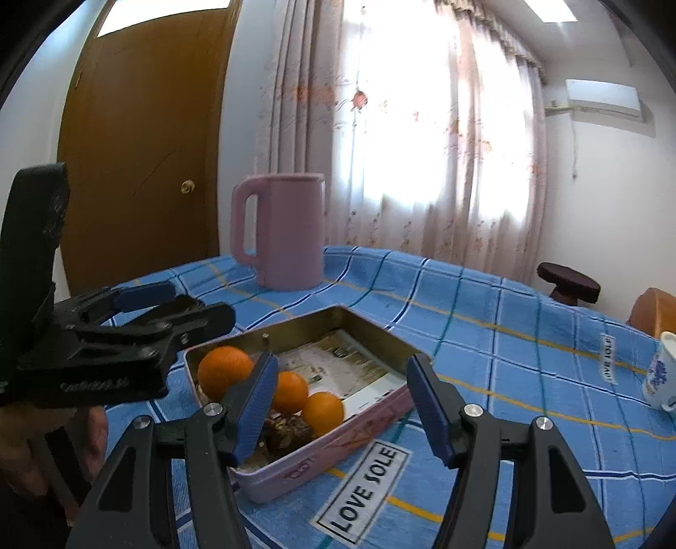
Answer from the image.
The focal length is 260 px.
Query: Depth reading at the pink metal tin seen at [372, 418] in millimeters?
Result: 177 millimeters.
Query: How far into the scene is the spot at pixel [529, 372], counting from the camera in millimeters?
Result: Somewhere near 260 millimeters.
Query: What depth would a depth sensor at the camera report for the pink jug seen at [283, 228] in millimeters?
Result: It's about 438 millimeters away.
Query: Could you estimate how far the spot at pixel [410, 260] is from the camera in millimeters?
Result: 489 millimeters from the camera.
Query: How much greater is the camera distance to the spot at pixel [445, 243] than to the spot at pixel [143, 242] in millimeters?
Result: Roughly 554 millimeters.
